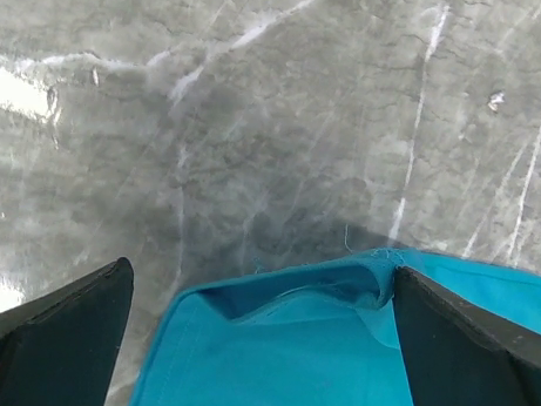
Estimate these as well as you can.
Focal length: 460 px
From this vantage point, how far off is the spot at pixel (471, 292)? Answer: 12 in.
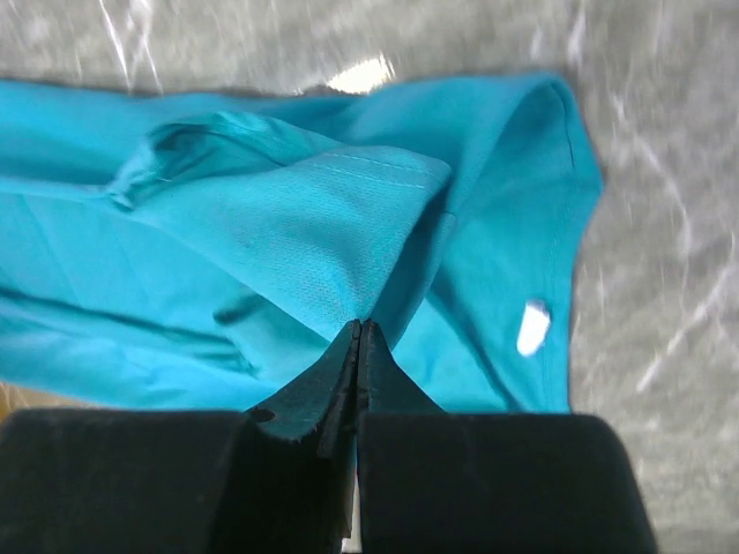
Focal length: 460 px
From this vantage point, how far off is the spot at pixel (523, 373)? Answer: 10 in.
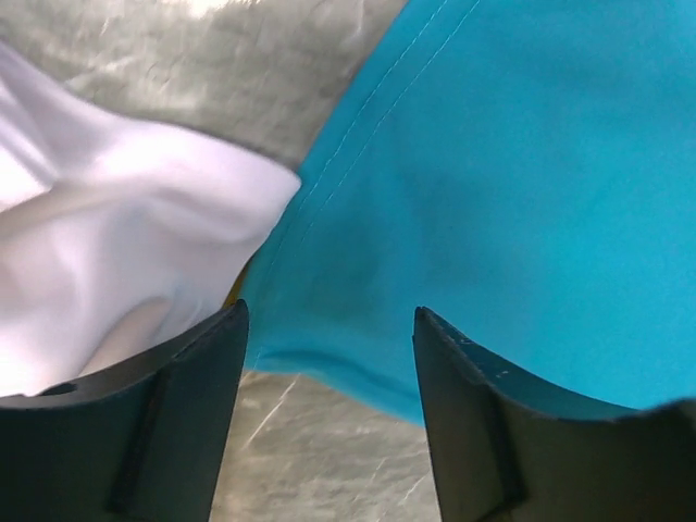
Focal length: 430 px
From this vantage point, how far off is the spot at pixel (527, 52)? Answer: 6 in.
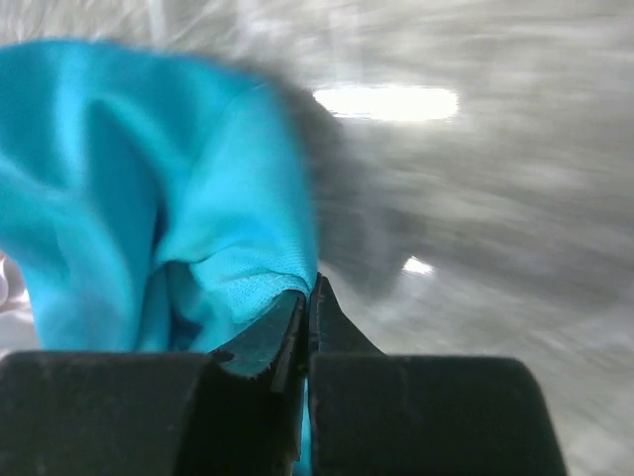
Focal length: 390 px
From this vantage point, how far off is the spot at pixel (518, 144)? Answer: 6 in.
